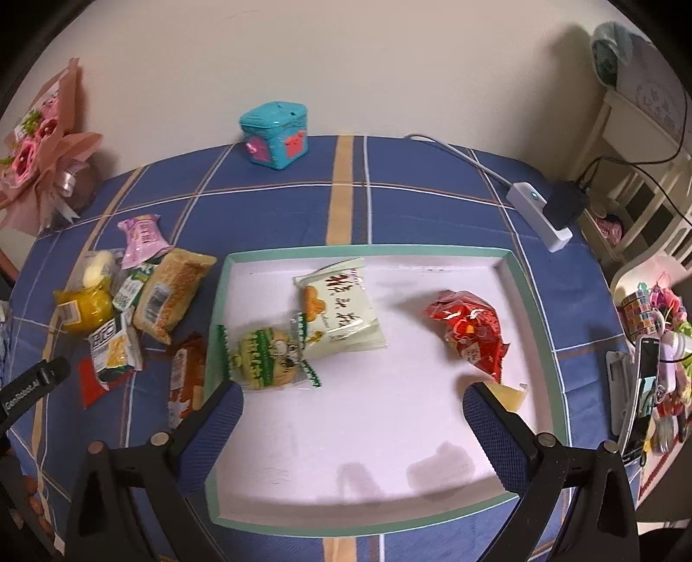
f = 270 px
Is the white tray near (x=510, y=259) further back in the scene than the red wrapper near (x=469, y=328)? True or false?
true
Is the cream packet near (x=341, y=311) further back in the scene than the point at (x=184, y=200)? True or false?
false
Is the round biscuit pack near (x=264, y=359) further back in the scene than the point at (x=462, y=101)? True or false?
false
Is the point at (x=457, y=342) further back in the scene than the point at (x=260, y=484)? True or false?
true
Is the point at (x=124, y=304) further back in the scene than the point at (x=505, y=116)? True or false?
false
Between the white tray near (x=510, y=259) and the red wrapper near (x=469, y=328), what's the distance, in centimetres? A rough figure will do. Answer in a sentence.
The distance is about 12 centimetres.
